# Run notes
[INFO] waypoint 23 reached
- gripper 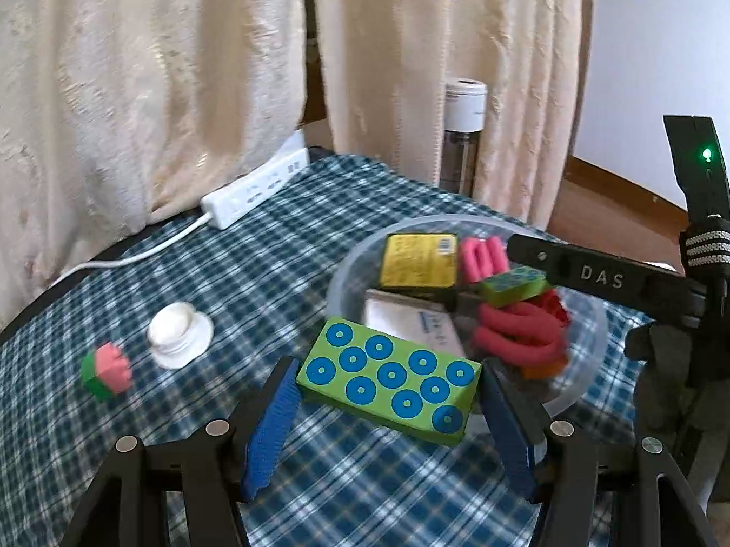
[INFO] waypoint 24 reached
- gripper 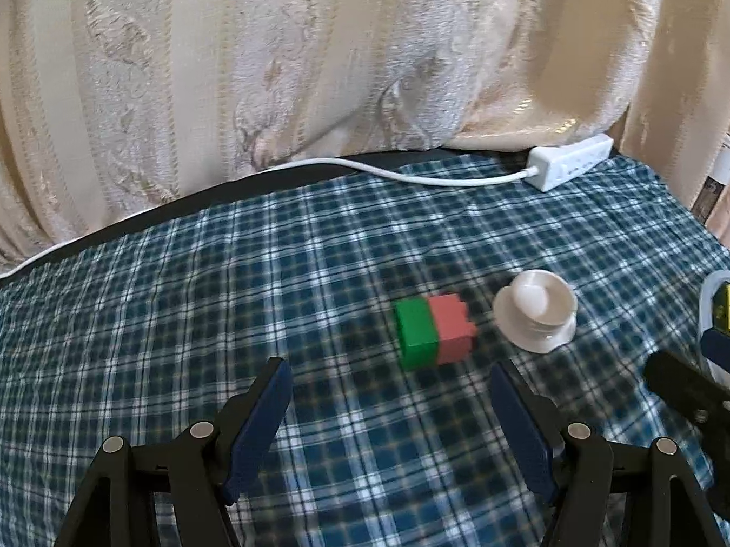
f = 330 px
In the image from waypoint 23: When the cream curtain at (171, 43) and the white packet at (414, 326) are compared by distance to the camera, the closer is the white packet.
